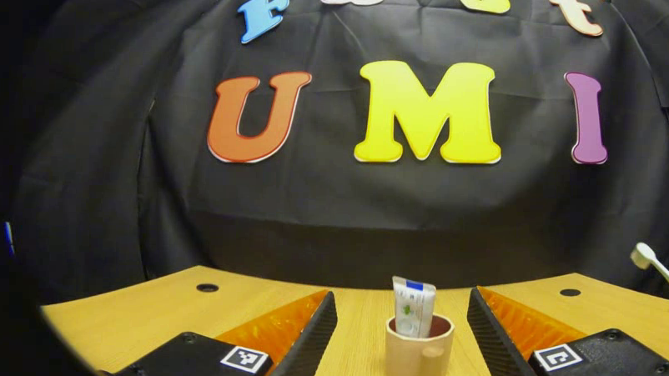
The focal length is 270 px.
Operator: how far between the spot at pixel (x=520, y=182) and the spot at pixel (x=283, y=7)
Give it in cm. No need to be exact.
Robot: 98 centimeters
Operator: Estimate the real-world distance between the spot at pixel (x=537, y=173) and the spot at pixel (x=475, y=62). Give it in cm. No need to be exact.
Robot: 37 centimeters
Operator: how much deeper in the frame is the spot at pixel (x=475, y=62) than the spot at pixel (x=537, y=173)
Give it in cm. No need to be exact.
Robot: 7 centimeters
